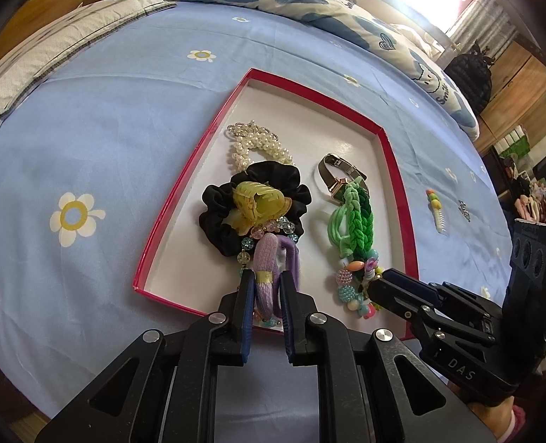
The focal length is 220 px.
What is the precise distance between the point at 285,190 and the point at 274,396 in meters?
0.147

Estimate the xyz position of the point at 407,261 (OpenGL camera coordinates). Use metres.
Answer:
(0.133, -0.039, -0.181)

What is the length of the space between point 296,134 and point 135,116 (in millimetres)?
178

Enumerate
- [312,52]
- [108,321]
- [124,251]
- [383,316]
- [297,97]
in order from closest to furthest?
[108,321]
[124,251]
[383,316]
[297,97]
[312,52]

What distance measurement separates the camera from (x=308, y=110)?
26.6cm

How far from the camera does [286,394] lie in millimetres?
111

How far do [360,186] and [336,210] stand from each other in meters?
0.032

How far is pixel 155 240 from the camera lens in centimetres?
11.1

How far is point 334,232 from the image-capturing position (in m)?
0.179

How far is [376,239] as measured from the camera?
20.2cm

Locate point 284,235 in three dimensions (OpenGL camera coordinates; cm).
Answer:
(0.8, -0.9, -14.5)

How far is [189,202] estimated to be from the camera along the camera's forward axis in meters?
0.151

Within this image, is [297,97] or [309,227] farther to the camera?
[297,97]

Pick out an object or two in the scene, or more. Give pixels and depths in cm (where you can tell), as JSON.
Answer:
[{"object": "red-rimmed tray", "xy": [171, 209], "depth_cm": 12.4}, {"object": "little silver trinket", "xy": [462, 209]}, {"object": "purple hair tie", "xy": [268, 254]}, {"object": "pearl bracelet", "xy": [255, 141]}, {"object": "green braided band", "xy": [358, 216]}, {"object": "watch", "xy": [337, 181], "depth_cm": 19.2}]

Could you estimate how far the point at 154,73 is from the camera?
209mm

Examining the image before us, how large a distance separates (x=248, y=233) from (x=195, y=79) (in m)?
0.228

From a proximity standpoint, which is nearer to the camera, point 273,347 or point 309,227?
point 273,347

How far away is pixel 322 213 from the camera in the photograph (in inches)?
7.57
